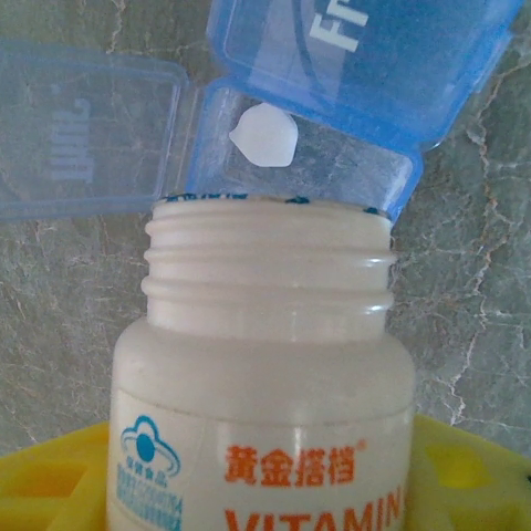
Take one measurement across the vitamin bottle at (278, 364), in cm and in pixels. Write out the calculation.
Physical size ≈ 4.6 cm
Edge pixels: (113, 364), (413, 364)
Size in pixels = 413 − 113 = 300 px
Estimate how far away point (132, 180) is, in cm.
7.8
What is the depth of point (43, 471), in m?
0.070
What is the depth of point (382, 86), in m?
0.064
